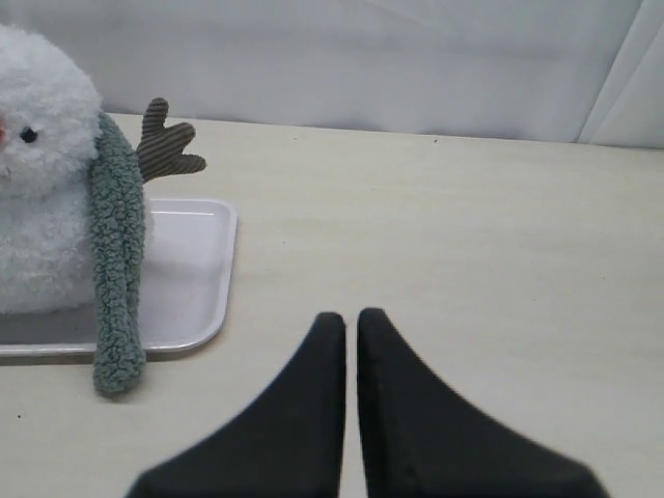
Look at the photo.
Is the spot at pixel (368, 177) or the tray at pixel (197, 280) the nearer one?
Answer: Between the spot at pixel (368, 177) and the tray at pixel (197, 280), the one closer to the camera is the tray at pixel (197, 280).
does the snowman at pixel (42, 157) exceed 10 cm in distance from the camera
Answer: yes
